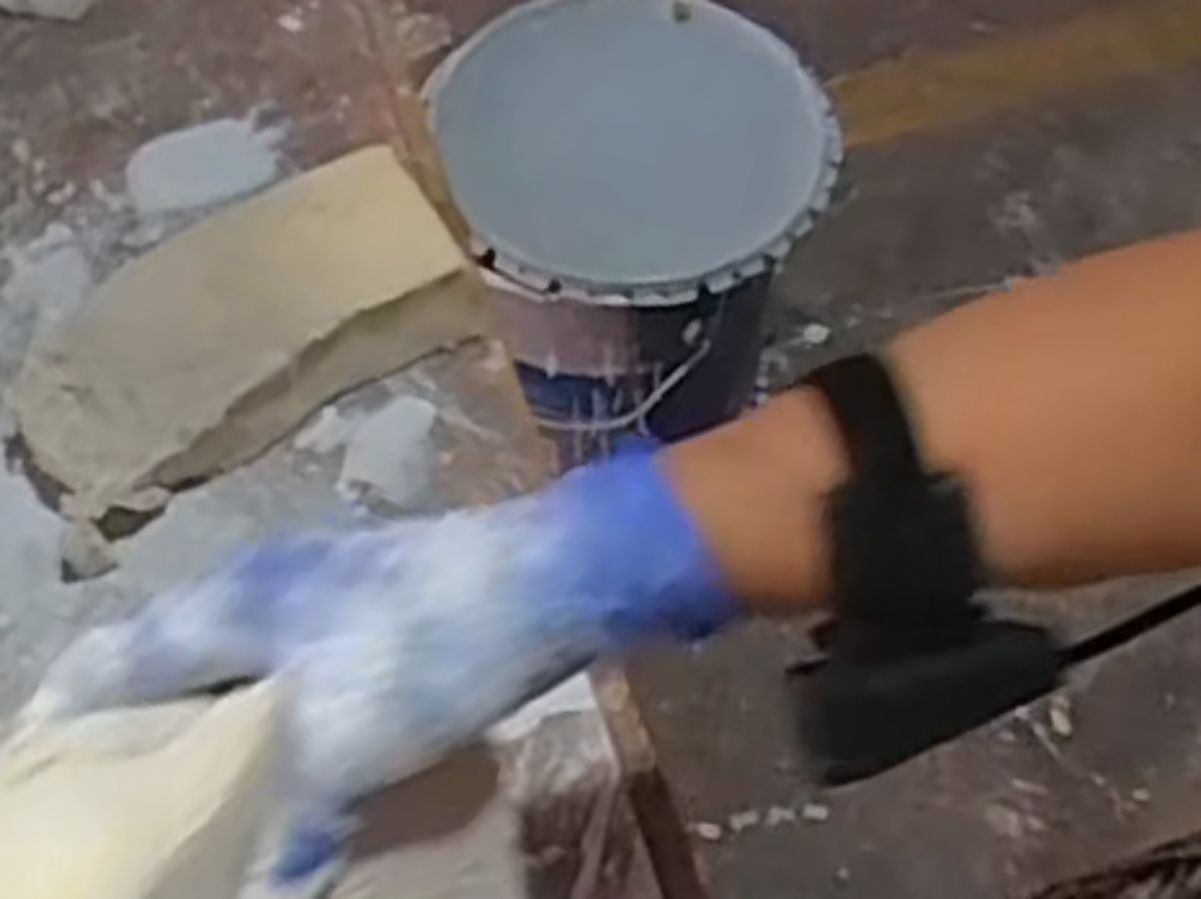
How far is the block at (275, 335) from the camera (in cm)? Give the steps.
Endpoints: (29, 470), (438, 215)
True size ≈ 18.9 cm
Size in the image = √((438 - 29)² + (470 - 215)²) = 482 px
Focal length ≈ 1610 px
Distance from the camera = focal length · true size / size in the image = 1610 · 18.9 / 482 = 63.1 cm
